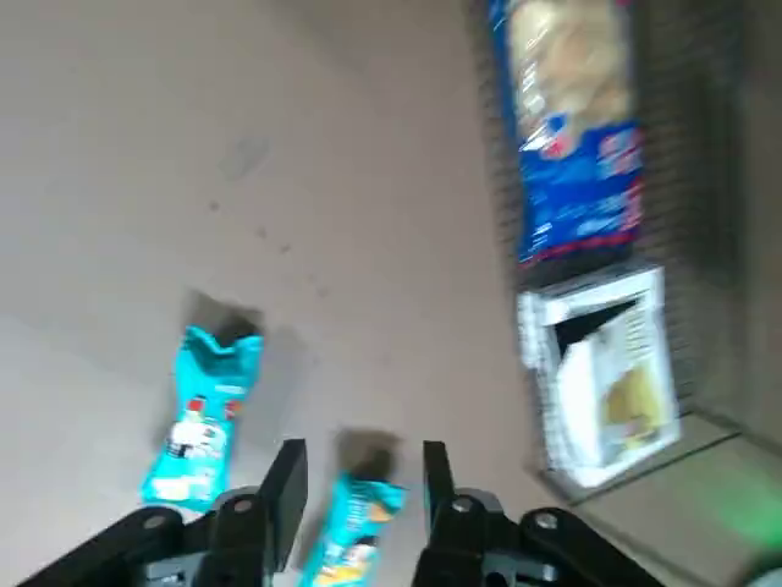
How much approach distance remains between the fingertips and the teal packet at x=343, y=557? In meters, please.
0.182
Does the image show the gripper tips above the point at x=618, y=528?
yes
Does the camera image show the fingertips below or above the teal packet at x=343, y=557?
above
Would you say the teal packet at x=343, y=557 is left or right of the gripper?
left
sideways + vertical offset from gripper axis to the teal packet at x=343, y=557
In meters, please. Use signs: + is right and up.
(-0.029, -0.165)
